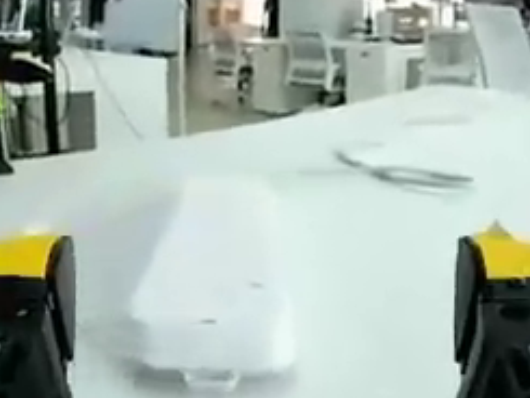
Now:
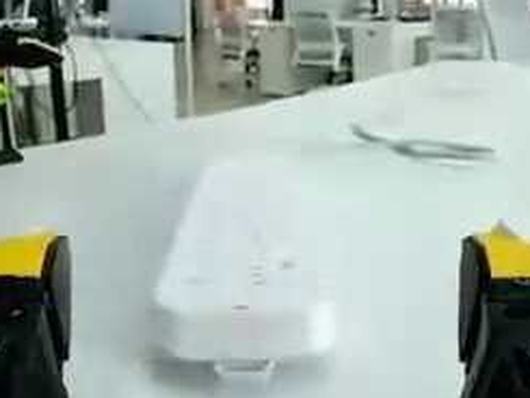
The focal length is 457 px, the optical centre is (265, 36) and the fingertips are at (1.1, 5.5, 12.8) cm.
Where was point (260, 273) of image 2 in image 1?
[235, 291]
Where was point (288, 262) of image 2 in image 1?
[269, 281]
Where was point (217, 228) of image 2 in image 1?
[201, 245]
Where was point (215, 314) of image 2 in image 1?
[191, 327]
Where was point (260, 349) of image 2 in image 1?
[232, 361]
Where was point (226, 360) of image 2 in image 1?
[197, 370]
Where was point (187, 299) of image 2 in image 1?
[164, 312]
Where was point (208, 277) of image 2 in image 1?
[187, 292]
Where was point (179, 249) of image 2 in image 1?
[160, 264]
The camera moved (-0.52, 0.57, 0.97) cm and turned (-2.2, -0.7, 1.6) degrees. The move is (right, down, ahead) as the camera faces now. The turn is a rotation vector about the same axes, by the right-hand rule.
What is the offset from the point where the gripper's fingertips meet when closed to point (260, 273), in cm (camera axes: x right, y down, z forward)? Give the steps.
In image 1: (235, 291)
Lens distortion: too large to triangulate
Depth by eye: about 17.4 cm
Right of the camera: about -0.2 cm
Down from the camera: about 10.0 cm
From the fingertips = (right, down, depth) - fingertips = (-0.2, 10.0, 17.4) - (1.1, 5.5, 12.8) = (-1.3, 4.5, 4.6) cm
Is that point where the fingertips would close? no
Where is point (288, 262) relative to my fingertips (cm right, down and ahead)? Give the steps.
In image 1: (269, 281)
Lens distortion: too large to triangulate
Depth by eye: about 18.3 cm
Right of the camera: about 1.0 cm
Down from the camera: about 10.0 cm
From the fingertips = (right, down, depth) - fingertips = (1.0, 10.0, 18.3) - (1.1, 5.5, 12.8) = (-0.1, 4.5, 5.5) cm
Is that point where the fingertips would close? no
